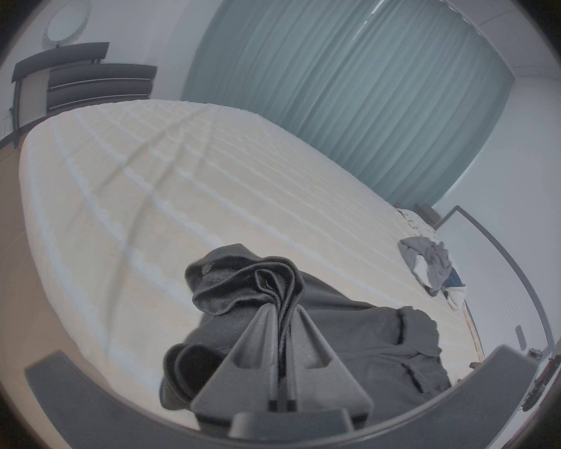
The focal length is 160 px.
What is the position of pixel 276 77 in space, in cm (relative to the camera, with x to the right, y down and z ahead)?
(-3.7, -143.7, 120.9)

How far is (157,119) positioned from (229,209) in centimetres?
37.9

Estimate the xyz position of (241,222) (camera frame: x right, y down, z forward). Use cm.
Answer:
(-5.9, -0.4, 23.8)

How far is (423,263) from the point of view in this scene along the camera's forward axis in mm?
441

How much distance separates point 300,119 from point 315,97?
261mm

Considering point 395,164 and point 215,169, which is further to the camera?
point 395,164

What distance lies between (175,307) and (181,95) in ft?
8.38

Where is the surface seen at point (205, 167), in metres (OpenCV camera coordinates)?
(-0.148, -0.113, 0.289)

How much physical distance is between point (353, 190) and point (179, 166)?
2.602ft

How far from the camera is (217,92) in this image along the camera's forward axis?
141.1 centimetres

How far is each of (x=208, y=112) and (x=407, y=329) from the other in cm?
94.5

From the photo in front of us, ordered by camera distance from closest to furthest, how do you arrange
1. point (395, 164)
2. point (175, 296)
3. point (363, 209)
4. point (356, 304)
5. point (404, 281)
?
1. point (175, 296)
2. point (356, 304)
3. point (404, 281)
4. point (363, 209)
5. point (395, 164)

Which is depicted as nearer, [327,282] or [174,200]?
[174,200]

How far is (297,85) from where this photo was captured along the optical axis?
47.52 inches

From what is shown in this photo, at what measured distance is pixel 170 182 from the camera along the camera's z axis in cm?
21.7

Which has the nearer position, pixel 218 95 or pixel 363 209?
pixel 363 209

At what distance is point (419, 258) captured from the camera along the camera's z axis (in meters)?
0.46

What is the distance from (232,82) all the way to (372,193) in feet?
5.86

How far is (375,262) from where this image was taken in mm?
354

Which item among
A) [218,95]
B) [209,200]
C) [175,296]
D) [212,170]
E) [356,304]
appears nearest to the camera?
[175,296]

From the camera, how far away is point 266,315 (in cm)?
7.5

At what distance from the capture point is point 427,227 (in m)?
0.94

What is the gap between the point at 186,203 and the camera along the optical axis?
20.7 cm
